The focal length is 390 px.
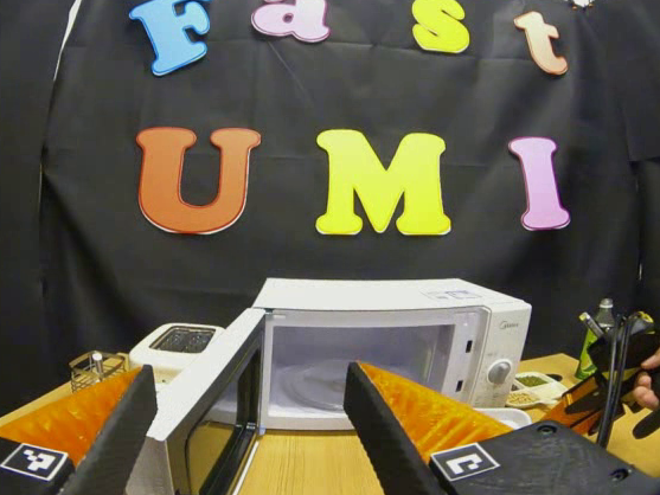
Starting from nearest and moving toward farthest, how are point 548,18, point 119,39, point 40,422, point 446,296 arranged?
point 40,422
point 446,296
point 119,39
point 548,18

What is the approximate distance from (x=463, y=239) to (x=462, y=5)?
2.806 ft

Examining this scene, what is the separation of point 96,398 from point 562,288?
1177 millimetres

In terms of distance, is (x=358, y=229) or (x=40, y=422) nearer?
(x=40, y=422)

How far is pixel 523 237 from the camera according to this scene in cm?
96.3

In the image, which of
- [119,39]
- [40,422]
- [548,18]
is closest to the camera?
[40,422]

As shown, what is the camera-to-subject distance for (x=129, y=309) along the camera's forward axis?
83.0 cm

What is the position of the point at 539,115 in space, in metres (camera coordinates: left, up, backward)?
(-0.660, 0.422, -0.965)

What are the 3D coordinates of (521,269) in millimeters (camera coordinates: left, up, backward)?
(-540, -82, -966)

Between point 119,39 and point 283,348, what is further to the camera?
point 119,39

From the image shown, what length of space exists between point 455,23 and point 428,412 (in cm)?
123.8

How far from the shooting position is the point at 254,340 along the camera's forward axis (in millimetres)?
416

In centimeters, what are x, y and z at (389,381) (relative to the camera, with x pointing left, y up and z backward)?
(-2.5, -5.9, -13.9)

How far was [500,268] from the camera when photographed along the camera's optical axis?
0.96m

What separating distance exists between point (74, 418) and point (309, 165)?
86.8cm

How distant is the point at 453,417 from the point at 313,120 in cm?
90.5

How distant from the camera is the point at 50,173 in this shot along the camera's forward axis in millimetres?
752

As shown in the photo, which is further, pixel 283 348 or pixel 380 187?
pixel 380 187

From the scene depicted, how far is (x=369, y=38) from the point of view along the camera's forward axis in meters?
0.92

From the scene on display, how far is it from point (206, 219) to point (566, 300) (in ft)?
3.48

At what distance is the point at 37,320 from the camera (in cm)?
72.9

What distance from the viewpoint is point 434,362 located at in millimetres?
580

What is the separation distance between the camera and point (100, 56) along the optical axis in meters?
0.77
